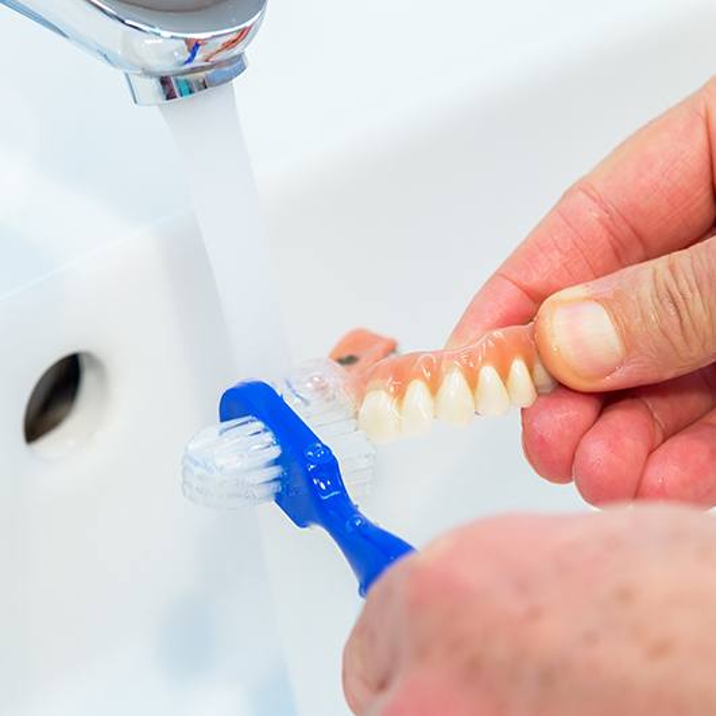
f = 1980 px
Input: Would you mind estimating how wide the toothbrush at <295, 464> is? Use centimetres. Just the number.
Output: 4.0
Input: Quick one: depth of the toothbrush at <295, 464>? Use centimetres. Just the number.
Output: 48.3
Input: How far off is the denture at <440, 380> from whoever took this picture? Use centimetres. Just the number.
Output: 49.6
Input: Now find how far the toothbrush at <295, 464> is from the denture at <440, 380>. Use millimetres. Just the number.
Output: 43
